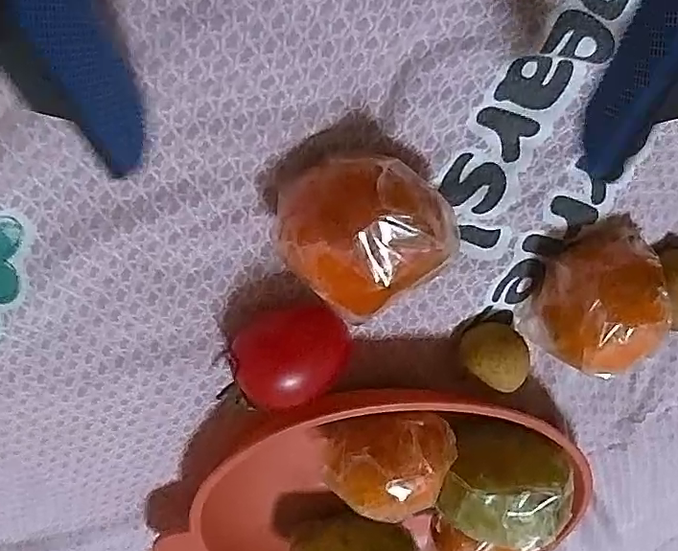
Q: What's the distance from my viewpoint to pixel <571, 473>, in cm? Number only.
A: 18.1
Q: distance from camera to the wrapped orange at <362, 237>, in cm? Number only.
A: 12.7
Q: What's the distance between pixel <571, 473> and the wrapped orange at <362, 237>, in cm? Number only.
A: 11.9
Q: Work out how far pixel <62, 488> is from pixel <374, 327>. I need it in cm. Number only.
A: 12.4
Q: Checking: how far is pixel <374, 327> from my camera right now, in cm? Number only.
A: 16.9
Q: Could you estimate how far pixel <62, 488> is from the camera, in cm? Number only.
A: 18.1
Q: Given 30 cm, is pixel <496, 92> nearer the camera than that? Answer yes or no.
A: yes
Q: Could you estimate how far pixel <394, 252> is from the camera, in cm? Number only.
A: 12.9
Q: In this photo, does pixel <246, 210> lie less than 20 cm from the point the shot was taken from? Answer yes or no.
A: yes
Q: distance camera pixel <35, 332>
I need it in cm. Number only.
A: 14.6
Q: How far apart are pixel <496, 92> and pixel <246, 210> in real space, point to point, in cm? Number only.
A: 6.8
